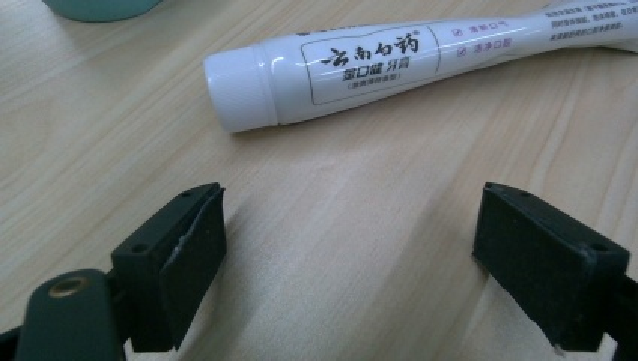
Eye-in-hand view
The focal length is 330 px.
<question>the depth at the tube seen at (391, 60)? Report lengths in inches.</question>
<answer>roughly 4.4 inches</answer>
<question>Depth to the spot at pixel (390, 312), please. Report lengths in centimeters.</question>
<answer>roughly 9.7 centimeters</answer>
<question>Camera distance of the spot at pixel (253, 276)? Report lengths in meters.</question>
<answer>roughly 0.102 meters</answer>
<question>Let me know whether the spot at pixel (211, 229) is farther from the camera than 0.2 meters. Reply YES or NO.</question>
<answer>NO</answer>
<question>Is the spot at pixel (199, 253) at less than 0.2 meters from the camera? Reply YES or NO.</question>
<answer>YES</answer>
